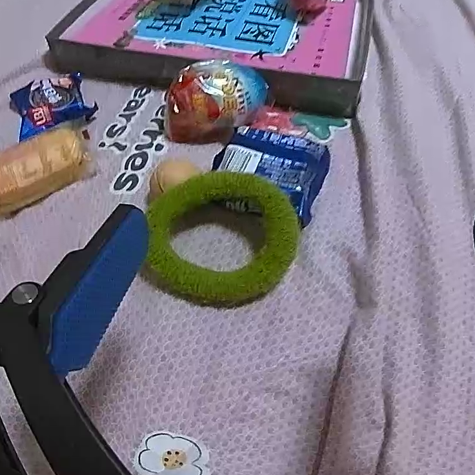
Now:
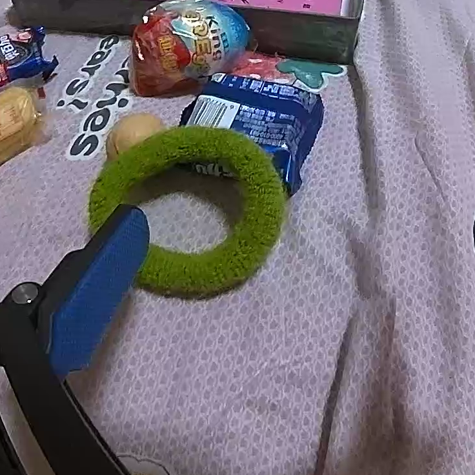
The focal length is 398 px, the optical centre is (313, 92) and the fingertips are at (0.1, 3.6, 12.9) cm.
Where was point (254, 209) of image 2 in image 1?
[275, 237]
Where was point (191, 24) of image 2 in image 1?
[220, 83]
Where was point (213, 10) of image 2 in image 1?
[238, 72]
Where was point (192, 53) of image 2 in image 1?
[221, 109]
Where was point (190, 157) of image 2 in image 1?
[223, 195]
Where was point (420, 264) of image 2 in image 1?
[407, 284]
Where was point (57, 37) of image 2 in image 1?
[93, 82]
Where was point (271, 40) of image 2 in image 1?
[286, 96]
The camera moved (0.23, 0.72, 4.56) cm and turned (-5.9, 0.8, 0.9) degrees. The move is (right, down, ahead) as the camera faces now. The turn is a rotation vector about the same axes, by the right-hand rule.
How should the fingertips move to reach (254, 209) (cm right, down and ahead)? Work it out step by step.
Match in image 1: (275, 237)
Lens distortion: small
Without the rotation = (275, 237) rotated by (5.9, -0.8, -0.9) degrees = (273, 193)
Shift in x = 273 - 254 = 19 px
Pixels from centre = 273 - 313 = -40 px
Depth = (focal length * move right - pixels from centre * move ahead) / shift = (398 * 0.23 - (-40) * 4.56) / 19 = (91.54 - (-182.4)) / 19 = 273.94 / 19 = 14.4 cm
Right of the camera ~ -2.2 cm
Down from the camera ~ 4.4 cm
Offset = (right, down, depth) - fingertips = (-2.2, 4.4, 14.4) - (0.1, 3.6, 12.9) = (-2.3, 0.8, 1.5) cm
If I closed now, would that point be between the fingertips? maybe
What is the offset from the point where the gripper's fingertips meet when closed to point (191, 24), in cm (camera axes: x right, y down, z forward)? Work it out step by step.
Match in image 1: (220, 83)
Lens distortion: too large to triangulate
Depth by eye ~ 21.7 cm
Right of the camera ~ -7.0 cm
Down from the camera ~ -3.9 cm
Offset = (right, down, depth) - fingertips = (-7.0, -3.9, 21.7) - (0.1, 3.6, 12.9) = (-7.1, -7.5, 8.8) cm
If I closed now, would that point be between the fingertips? no
